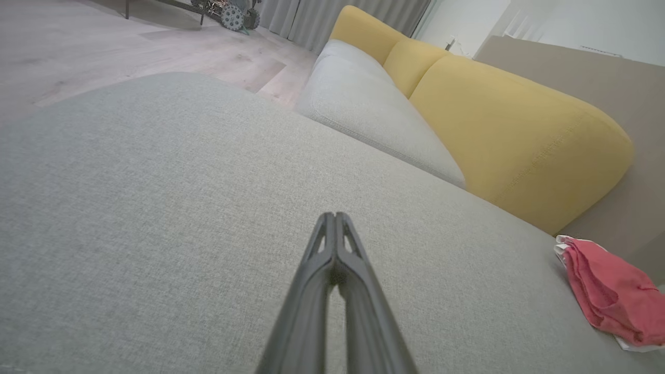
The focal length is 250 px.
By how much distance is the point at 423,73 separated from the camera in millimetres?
1576

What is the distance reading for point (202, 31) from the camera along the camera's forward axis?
186.7cm

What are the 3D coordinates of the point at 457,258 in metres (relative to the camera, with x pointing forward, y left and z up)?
(0.318, -0.158, -0.076)

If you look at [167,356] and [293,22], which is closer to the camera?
[167,356]

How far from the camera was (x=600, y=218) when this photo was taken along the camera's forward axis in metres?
0.716

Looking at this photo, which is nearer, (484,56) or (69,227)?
(69,227)

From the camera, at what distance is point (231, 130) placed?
32.4 cm

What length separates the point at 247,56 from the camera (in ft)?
6.168

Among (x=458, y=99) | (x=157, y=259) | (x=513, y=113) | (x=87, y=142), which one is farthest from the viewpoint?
(x=458, y=99)

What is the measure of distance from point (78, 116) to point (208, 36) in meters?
2.063

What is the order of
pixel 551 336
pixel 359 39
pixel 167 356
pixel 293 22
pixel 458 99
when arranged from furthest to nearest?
1. pixel 293 22
2. pixel 359 39
3. pixel 458 99
4. pixel 551 336
5. pixel 167 356

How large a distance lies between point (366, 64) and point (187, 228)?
1801mm

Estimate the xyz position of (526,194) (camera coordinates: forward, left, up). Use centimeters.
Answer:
(70.8, -54.8, 1.3)

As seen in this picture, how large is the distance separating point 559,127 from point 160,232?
874 millimetres

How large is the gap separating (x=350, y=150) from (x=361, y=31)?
2560 mm

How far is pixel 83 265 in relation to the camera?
153mm

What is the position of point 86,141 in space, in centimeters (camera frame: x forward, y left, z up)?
(22.1, 22.3, 5.2)

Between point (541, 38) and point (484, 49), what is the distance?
0.328 metres

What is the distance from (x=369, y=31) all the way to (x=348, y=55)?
1022 mm

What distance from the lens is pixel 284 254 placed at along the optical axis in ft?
0.720

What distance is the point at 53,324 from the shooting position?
12.9 centimetres

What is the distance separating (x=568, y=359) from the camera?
0.919 feet

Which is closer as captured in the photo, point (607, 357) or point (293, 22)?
point (607, 357)
